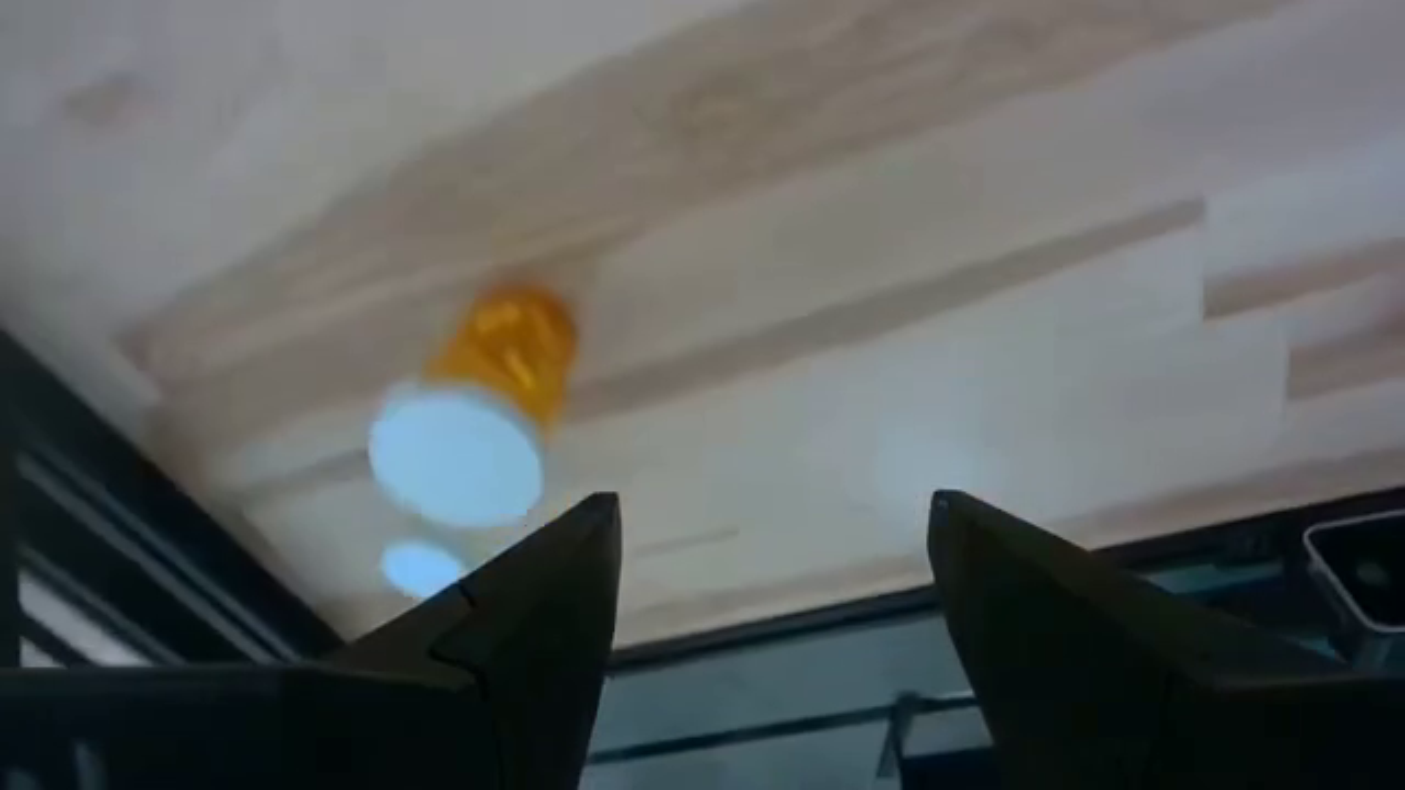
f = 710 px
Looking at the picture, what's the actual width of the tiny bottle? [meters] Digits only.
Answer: 0.04
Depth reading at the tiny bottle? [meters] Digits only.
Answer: 0.18
